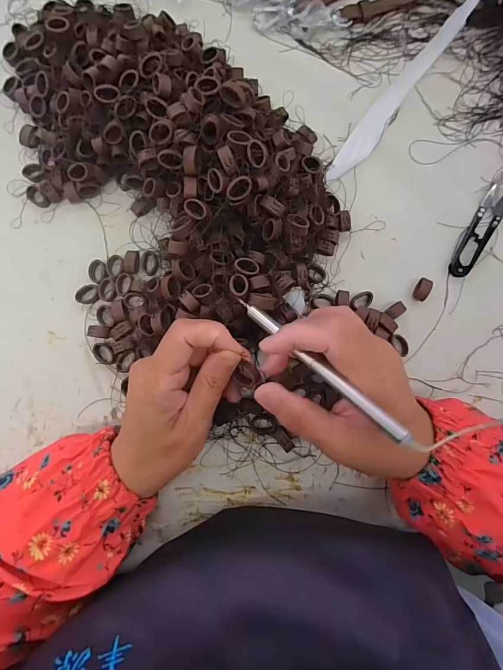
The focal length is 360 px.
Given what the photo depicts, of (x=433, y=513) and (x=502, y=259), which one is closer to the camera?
(x=433, y=513)

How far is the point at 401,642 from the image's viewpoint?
0.195m

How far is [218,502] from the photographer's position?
0.312 meters

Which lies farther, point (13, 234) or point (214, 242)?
point (13, 234)

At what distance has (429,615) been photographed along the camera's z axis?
0.657ft

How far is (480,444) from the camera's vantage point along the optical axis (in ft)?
0.792

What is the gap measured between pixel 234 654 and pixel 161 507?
13.3cm

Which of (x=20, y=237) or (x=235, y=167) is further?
(x=20, y=237)

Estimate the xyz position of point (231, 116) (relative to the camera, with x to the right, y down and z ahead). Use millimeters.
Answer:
(-16, -175, 272)

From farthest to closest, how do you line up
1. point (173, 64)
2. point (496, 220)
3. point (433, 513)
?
point (496, 220), point (173, 64), point (433, 513)

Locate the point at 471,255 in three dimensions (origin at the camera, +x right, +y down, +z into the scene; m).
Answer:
(0.202, -0.074, 0.316)

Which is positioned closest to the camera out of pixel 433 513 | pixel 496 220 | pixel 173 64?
pixel 433 513

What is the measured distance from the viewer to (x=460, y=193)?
0.323m

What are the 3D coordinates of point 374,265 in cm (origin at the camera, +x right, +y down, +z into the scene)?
(11.6, -6.6, 32.7)

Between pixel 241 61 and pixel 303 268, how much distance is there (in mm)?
216

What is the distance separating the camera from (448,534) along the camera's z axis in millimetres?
239

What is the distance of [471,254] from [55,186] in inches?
15.12

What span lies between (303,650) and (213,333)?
0.174 meters

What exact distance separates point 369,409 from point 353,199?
22.0 centimetres

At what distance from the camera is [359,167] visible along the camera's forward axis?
1.070 ft

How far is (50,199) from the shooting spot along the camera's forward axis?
322mm

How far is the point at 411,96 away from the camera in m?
0.326

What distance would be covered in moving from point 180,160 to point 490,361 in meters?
0.319
